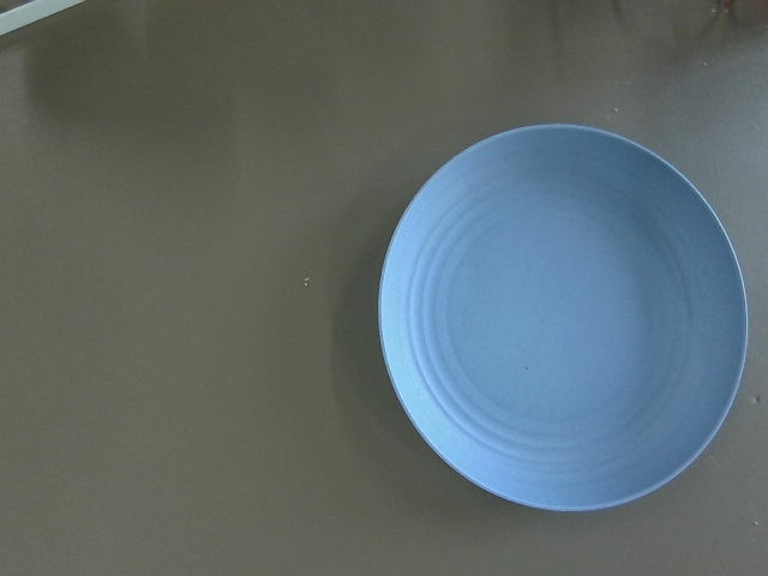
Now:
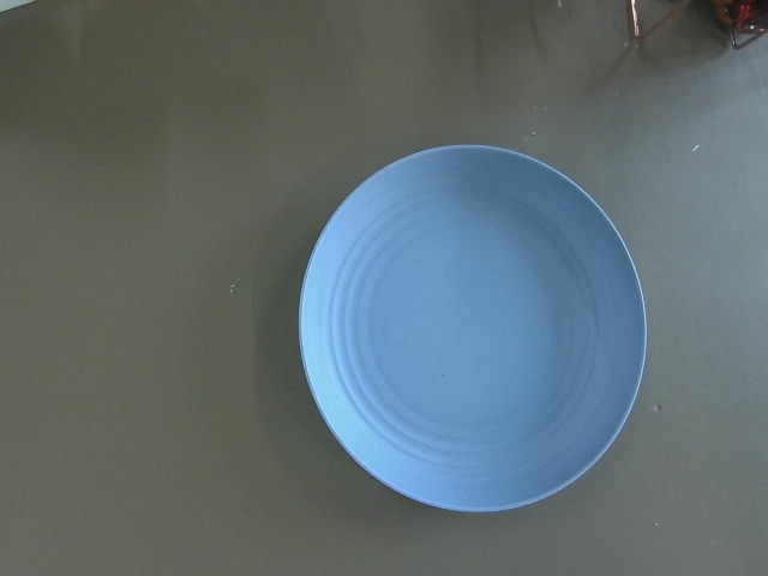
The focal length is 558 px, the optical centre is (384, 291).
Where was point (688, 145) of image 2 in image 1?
out of view
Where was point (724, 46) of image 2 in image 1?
out of view
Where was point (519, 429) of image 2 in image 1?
[608, 423]
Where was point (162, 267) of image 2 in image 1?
[238, 261]
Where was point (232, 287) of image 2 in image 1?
[307, 280]
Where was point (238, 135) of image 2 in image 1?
[308, 124]
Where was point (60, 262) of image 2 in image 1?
[139, 259]
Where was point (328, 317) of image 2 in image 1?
[406, 309]
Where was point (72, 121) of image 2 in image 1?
[145, 117]
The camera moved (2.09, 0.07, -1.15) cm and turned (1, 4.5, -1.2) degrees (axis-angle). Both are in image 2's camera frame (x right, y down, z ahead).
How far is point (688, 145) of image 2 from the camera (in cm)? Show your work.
Match in image 1: out of view, so can't triangulate
Depth ~ 42.1 cm
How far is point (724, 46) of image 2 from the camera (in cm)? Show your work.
Match in image 1: out of view, so can't triangulate
Depth ~ 43.9 cm
